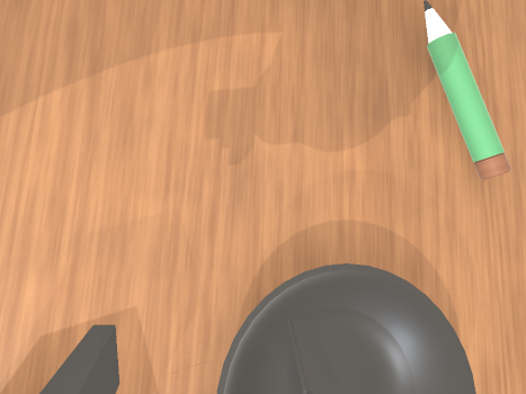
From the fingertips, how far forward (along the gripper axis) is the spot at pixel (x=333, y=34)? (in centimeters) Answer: 18.9 cm
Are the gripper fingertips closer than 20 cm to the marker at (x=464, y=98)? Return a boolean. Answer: false
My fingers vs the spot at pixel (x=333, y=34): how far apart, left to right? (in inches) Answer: right 2.7 in
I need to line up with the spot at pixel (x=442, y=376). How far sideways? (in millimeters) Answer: right 110 mm
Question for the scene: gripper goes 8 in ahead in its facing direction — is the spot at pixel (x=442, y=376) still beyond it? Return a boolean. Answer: false
